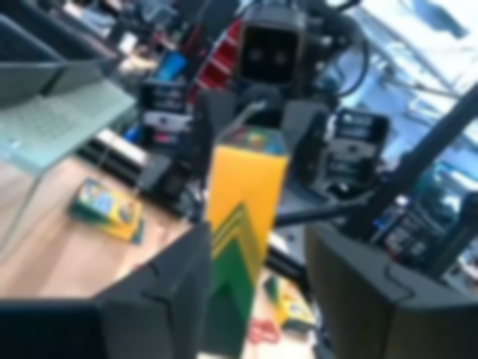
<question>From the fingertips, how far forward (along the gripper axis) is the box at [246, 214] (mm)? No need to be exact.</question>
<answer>about 19 millimeters</answer>
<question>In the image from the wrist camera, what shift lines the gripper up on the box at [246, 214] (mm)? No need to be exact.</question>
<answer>left by 4 millimeters, then up by 0 millimeters</answer>
